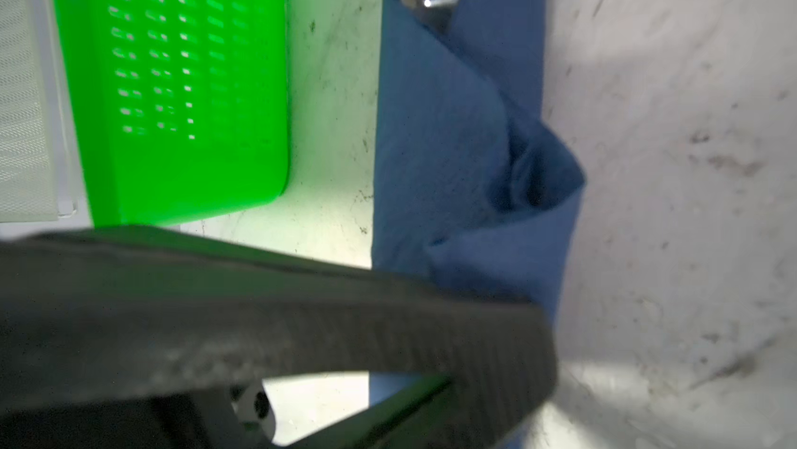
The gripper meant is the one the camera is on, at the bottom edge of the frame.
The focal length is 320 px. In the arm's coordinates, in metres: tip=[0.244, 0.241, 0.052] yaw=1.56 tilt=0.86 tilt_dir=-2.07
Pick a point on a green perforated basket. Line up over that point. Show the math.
Green perforated basket: pixel (175, 53)
Spot straight below the gripper: (496, 395)
Offset right in the picture ≈ -0.136 m
Offset up in the picture ≈ 0.136 m
Picture right, in the arm's axes = (cos(yaw), sin(yaw)) = (cos(1.56), sin(1.56)) = (0.011, 1.000)
Picture up, in the arm's axes = (-sin(yaw), cos(yaw)) = (-1.000, 0.011)
Move = offset right × picture right + offset up × picture up = -0.136 × (0.011, 1.000) + 0.136 × (-1.000, 0.011) = (-0.137, -0.135) m
Goal = tip + move = (0.244, 0.241) + (-0.137, -0.135) = (0.107, 0.106) m
Distance to move = √((-0.137)² + (-0.135)²) = 0.192 m
Lined up already (within 0.02 m)? 0.192 ≥ 0.02, so no
